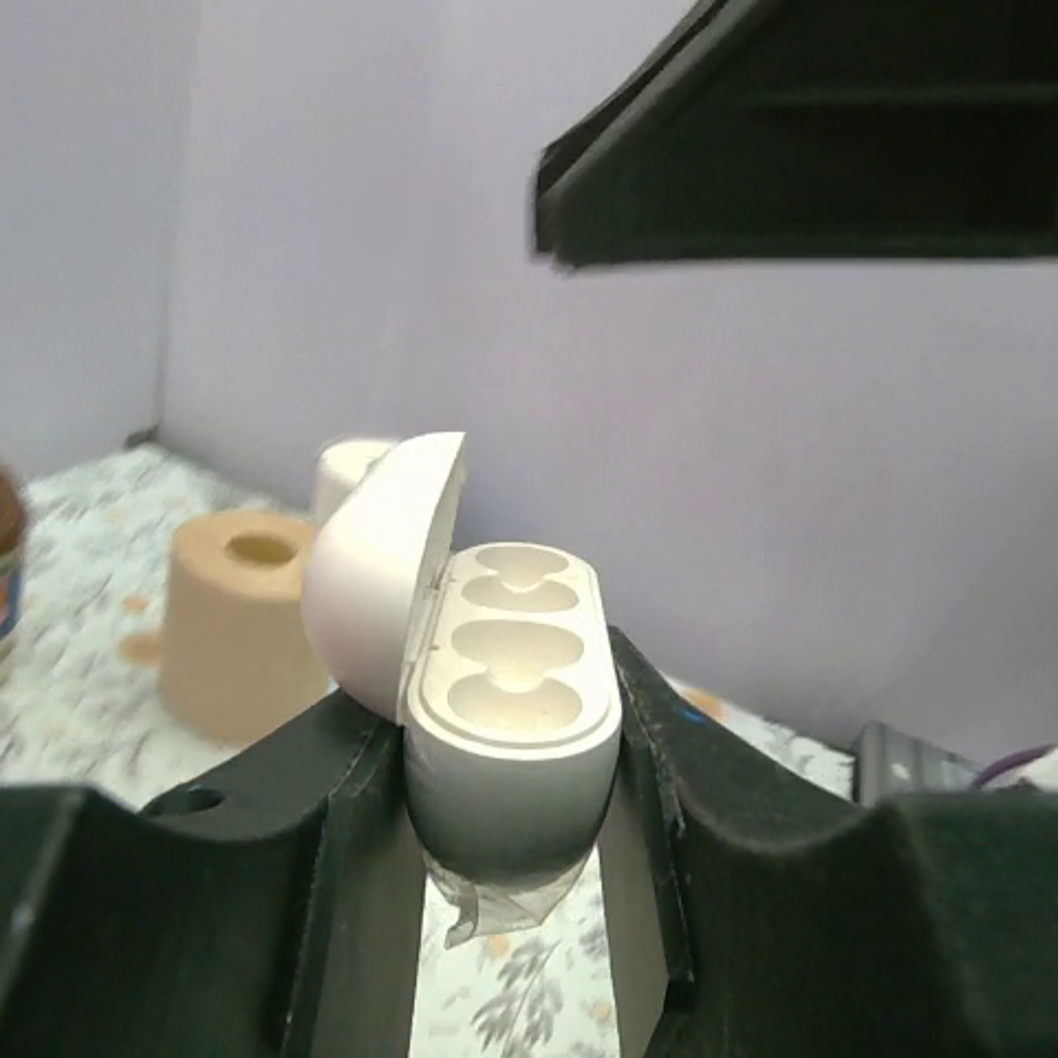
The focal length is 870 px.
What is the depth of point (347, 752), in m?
0.088
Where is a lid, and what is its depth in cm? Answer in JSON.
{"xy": [380, 552], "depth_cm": 9.6}
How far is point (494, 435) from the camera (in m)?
0.760
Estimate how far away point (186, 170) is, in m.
0.790
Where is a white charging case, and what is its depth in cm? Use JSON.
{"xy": [474, 649], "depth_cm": 10.6}
